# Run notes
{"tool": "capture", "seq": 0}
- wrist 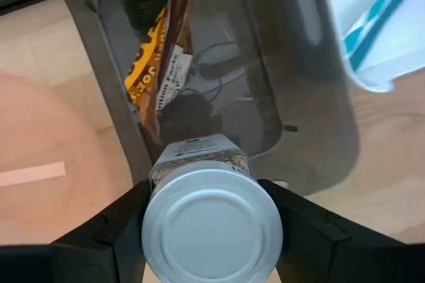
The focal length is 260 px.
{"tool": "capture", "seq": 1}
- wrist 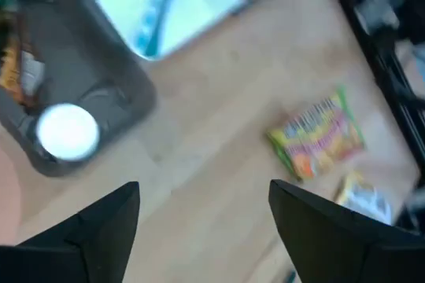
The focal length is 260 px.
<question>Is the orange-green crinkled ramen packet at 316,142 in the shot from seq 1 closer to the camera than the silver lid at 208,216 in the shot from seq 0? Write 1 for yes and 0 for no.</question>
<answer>0</answer>
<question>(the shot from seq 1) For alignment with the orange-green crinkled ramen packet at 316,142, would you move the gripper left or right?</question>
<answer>right</answer>
